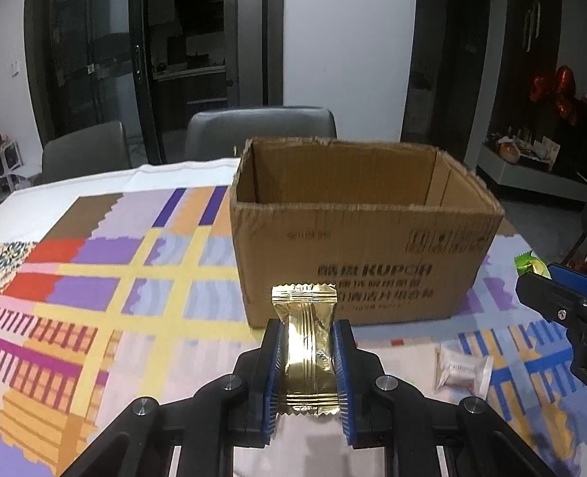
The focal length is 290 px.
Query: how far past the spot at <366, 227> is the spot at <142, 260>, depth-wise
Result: approximately 17.5 cm
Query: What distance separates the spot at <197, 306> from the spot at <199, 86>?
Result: approximately 329.8 cm
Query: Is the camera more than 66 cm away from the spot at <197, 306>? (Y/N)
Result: N
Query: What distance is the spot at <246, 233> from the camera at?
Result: approximately 21.3 cm
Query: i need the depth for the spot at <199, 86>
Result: approximately 289.4 cm
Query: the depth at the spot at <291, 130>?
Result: approximately 66.9 cm
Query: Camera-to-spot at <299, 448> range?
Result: approximately 19.7 cm
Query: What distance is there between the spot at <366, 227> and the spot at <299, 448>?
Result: approximately 19.0 cm
